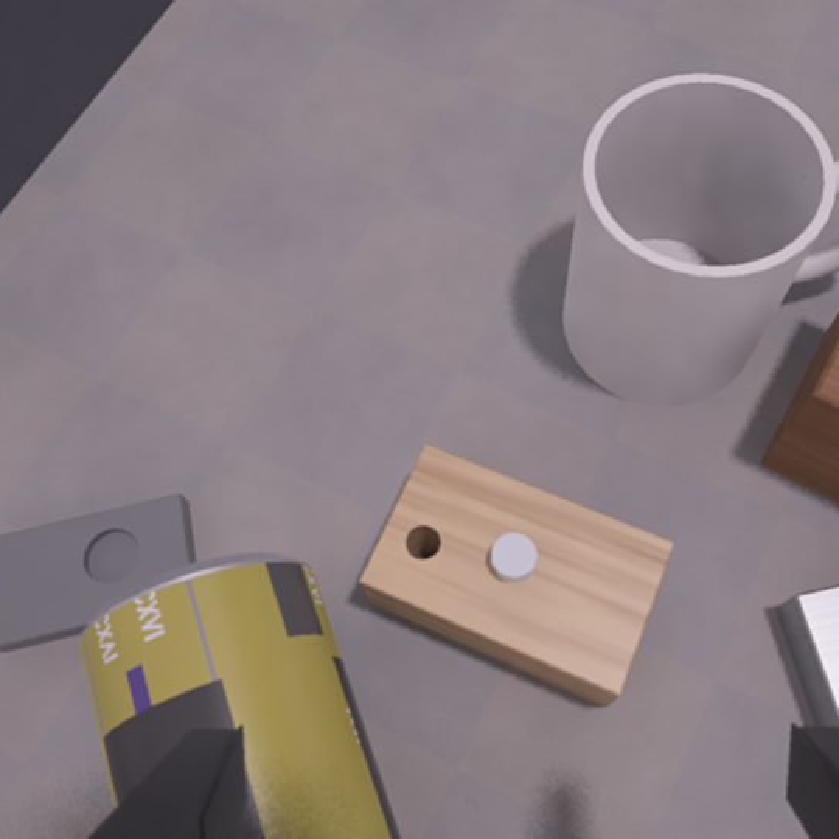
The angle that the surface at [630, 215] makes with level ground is 90°.
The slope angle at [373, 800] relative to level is 71°.
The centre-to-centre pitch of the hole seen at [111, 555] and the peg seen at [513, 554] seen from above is 12.8 cm.
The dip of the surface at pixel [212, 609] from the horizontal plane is 18°.
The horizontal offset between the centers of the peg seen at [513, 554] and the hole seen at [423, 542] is 2.7 cm.
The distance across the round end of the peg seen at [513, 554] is 1.3 cm.
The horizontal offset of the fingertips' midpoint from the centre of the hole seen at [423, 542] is 6.9 cm.
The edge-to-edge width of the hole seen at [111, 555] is 1.8 cm.
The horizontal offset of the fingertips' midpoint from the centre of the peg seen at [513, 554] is 5.9 cm.
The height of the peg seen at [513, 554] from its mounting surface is 0.7 cm.
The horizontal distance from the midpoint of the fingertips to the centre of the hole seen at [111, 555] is 14.2 cm.
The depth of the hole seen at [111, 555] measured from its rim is 0.4 cm.
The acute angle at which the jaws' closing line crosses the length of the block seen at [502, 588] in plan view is 24°.
